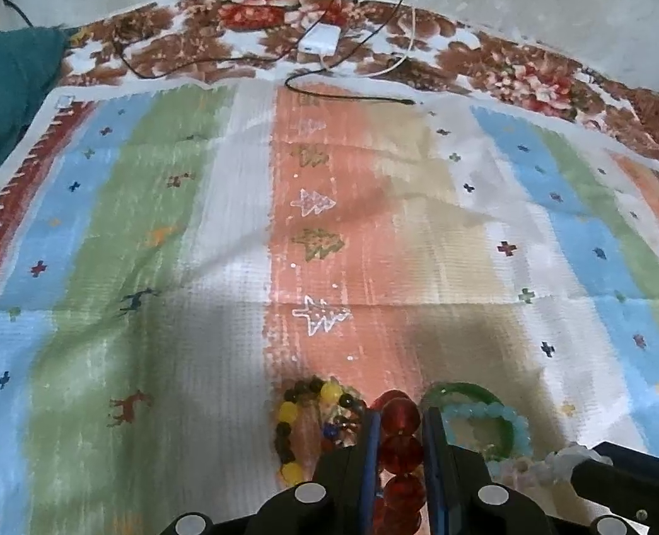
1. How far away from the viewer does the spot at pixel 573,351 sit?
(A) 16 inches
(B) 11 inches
B
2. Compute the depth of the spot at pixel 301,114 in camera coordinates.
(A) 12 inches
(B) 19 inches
B
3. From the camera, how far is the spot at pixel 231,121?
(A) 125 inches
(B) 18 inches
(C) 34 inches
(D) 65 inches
B
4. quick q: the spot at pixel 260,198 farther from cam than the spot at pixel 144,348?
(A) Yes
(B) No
A
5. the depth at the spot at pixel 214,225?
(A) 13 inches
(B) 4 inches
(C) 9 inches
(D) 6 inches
A
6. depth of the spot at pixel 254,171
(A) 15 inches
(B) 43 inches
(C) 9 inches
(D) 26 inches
A
